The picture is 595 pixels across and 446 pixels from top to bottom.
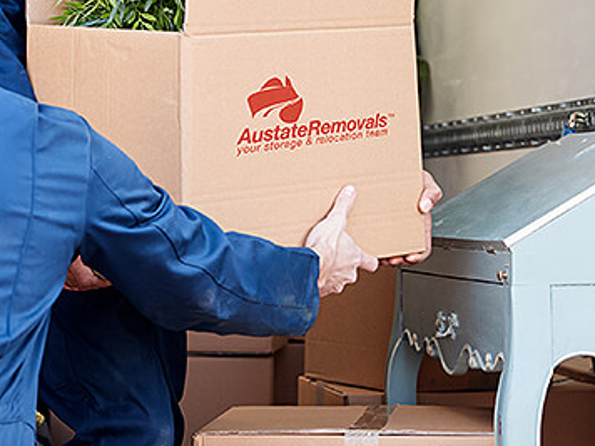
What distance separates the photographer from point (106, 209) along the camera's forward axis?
74.2 inches

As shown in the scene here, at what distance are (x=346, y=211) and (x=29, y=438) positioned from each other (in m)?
0.64

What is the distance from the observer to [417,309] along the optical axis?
277cm

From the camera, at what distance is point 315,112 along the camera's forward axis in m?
2.28

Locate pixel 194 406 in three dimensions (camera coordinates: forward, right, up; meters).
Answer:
(3.87, -0.24, -0.43)

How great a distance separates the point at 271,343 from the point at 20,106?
7.13 feet

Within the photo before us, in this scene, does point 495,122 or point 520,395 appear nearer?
point 520,395

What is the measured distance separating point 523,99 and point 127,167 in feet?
5.94

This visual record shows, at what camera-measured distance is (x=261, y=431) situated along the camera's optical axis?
8.18 feet

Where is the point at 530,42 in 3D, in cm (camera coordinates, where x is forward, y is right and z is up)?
(355, 51, 39)

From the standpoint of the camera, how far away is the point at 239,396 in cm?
390

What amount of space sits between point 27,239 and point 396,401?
1250 mm

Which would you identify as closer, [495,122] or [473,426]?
[473,426]

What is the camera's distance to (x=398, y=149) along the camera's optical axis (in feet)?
7.75

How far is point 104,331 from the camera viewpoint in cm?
246

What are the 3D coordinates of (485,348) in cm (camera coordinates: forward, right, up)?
(239, 27, -18)

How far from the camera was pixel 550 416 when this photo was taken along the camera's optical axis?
2.88 m

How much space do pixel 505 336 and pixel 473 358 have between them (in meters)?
0.18

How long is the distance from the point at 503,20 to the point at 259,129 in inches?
66.3

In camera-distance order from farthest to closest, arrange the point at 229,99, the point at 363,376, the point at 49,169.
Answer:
the point at 363,376 > the point at 229,99 > the point at 49,169

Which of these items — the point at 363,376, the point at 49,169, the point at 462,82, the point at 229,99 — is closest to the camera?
the point at 49,169

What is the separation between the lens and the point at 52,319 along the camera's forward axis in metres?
2.50
